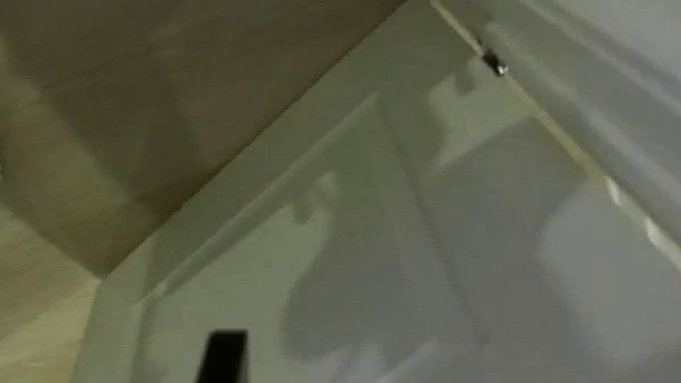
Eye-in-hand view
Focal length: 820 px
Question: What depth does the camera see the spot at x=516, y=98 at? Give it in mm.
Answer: 862 millimeters.

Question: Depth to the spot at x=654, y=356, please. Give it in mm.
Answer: 498 millimeters.

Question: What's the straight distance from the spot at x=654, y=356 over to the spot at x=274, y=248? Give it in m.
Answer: 0.59 meters.

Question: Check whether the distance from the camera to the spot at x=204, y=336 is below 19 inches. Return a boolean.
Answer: False

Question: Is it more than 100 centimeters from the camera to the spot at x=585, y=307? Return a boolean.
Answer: False

